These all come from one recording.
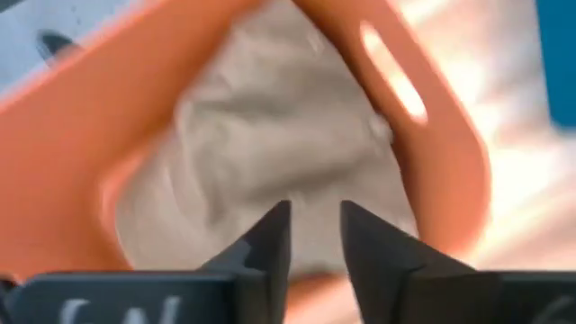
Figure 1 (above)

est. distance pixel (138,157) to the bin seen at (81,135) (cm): 5.6
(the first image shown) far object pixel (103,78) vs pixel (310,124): pixel (310,124)
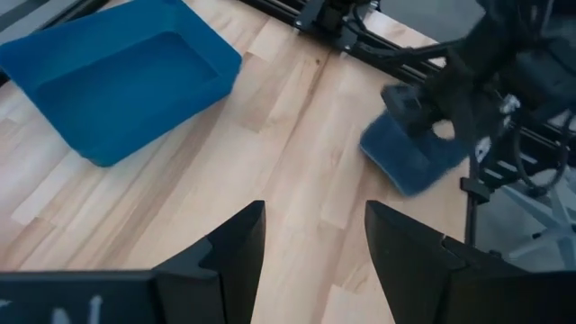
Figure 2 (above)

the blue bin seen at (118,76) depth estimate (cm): 44.7
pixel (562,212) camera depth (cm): 160.5
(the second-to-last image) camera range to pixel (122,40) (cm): 16.2
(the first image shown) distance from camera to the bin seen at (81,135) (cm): 20.4
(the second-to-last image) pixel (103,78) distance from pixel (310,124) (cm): 13.8
